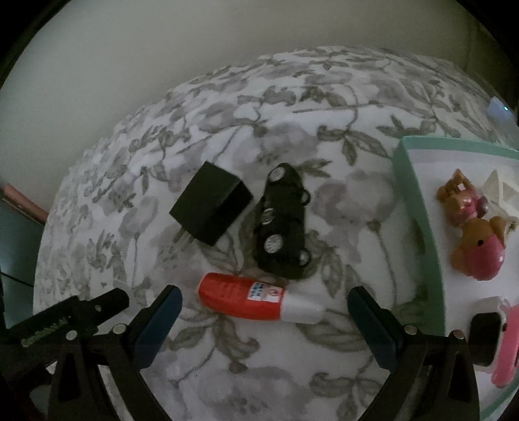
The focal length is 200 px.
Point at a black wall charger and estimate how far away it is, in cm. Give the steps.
Position in the image: (211, 207)
Opposite edges: (188, 232), (233, 174)
Size in pixels = sqrt((233 - 188)**2 + (232 - 174)**2) = 73 px
Actual size ~ 5.1 cm
Depth = focal length * actual size / size in pixels = 200 * 5.1 / 73 = 14.0 cm
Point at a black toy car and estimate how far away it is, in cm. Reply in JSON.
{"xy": [285, 223], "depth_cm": 11.2}
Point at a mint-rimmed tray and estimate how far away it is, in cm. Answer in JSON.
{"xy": [418, 207], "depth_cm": 9.6}
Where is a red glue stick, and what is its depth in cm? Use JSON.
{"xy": [246, 296], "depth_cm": 10.8}
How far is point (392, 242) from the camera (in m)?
0.12
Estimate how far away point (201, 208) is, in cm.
13.4
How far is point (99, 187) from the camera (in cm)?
26.2
